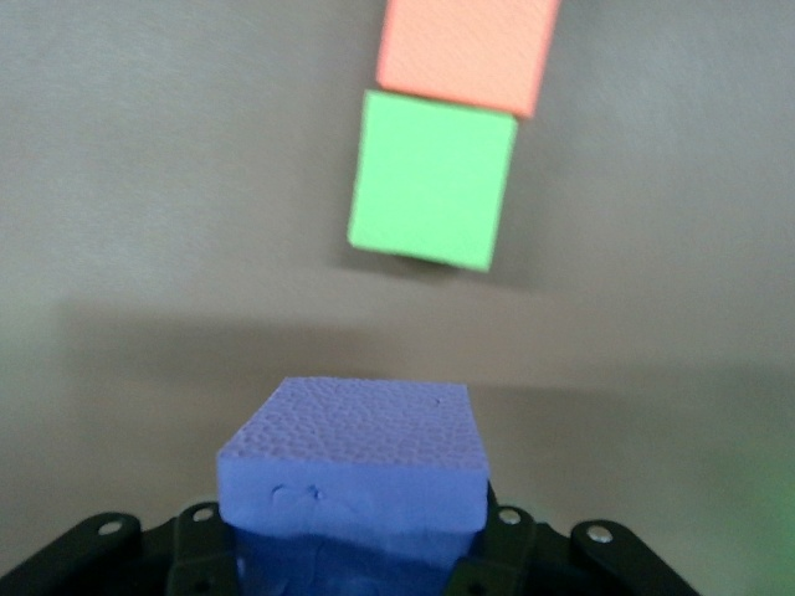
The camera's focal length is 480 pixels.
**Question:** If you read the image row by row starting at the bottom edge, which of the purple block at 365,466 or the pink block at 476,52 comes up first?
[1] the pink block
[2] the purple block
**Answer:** [2]

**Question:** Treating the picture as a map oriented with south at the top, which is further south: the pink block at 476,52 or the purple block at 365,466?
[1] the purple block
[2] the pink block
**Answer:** [2]

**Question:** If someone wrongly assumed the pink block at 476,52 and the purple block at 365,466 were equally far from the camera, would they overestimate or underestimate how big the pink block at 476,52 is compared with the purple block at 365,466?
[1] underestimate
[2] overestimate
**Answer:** [1]

